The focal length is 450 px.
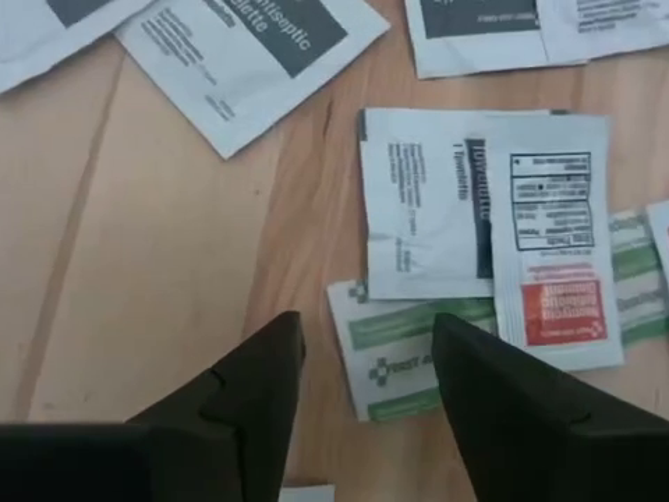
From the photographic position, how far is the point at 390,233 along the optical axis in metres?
0.09

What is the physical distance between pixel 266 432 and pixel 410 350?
0.109 feet

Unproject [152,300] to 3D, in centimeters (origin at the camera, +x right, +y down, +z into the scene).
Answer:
(-3.5, 0.9, 8.7)

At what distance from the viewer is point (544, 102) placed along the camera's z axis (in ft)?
0.34

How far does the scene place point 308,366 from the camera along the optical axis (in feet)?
0.29

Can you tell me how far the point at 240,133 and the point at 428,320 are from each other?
0.05 meters

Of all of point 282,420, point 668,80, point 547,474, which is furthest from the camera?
point 668,80

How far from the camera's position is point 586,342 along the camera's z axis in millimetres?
94

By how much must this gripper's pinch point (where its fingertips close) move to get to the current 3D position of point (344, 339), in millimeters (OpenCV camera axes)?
(-6, -1, -20)

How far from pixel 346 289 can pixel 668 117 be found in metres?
0.09

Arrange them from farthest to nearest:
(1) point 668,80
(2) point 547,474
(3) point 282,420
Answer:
(1) point 668,80 → (3) point 282,420 → (2) point 547,474

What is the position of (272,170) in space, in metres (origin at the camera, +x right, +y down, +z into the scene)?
(-0.012, -0.016, 0.091)

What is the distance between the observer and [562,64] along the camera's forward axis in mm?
106

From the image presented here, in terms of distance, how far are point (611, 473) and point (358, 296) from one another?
0.163ft

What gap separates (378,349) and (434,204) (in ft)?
0.10

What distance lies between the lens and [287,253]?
0.09 m

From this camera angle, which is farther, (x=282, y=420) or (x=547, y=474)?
(x=282, y=420)

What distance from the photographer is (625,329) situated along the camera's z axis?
0.312 feet

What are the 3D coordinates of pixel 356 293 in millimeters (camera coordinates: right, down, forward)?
(4, 8, 90)

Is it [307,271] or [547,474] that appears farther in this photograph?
[307,271]

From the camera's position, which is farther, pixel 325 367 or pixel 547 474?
pixel 325 367

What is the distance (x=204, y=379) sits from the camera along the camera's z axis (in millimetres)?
71

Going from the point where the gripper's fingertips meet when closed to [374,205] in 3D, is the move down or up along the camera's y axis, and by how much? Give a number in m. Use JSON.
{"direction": "up", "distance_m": 0.028}

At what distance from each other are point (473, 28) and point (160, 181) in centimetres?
7.7

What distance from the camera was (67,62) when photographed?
0.09m

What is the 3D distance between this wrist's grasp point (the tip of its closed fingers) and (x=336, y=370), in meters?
0.02

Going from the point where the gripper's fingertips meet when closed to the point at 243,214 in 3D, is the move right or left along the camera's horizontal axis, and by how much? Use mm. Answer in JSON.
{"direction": "left", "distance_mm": 26}
